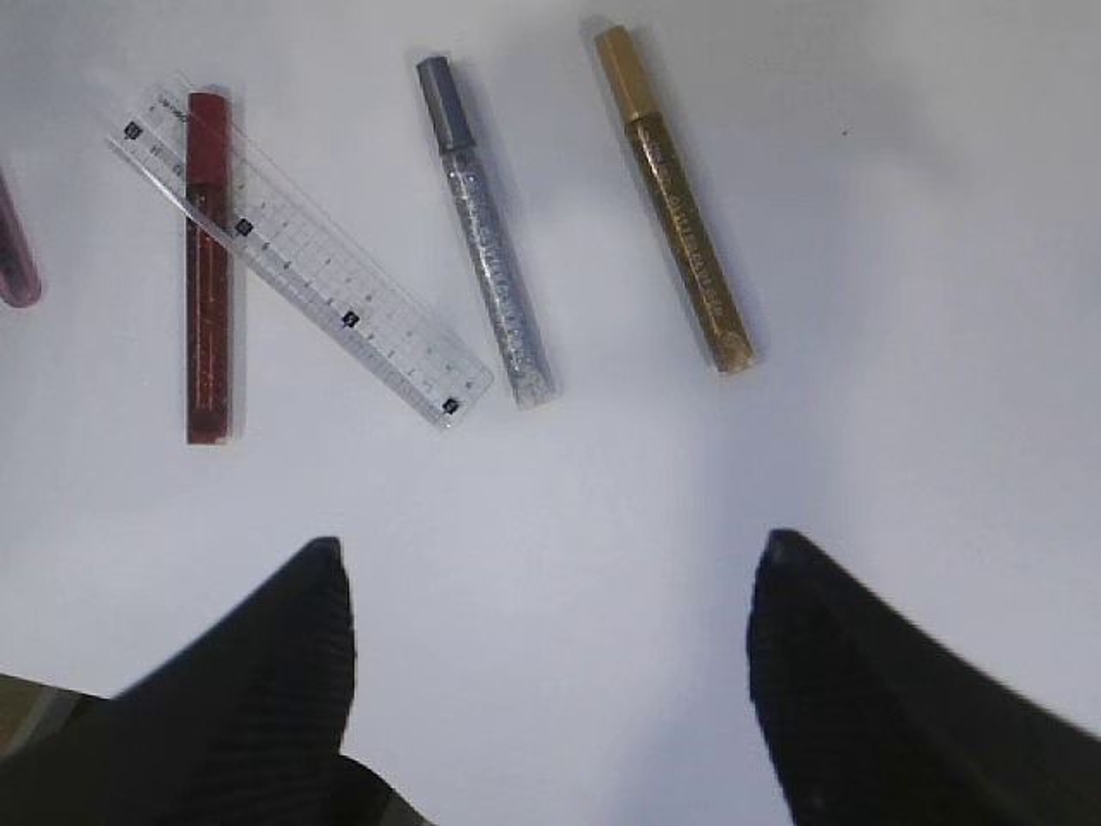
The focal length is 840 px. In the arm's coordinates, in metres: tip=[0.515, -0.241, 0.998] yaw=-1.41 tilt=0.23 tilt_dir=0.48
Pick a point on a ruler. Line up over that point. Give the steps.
Ruler: pixel (277, 231)
Where the gripper would land: (575, 336)
Gap right in the picture ≈ -0.111 m
Gap up in the picture ≈ 0.039 m
Picture right, in the arm's axes = (cos(yaw), sin(yaw)) = (cos(-1.41), sin(-1.41)) = (0.160, -0.987)
Picture up, in the arm's axes = (-sin(yaw), cos(yaw)) = (0.987, 0.160)
Move = gap right × picture right + gap up × picture up = -0.111 × (0.160, -0.987) + 0.039 × (0.987, 0.160) = (0.021, 0.116) m
Target = tip + move = (0.515, -0.241) + (0.021, 0.116) = (0.536, -0.125) m
Distance to move = √(0.021² + 0.116²) = 0.118 m
Lined up before moving (within 0.02 m)? 0.118 ≥ 0.02, so no
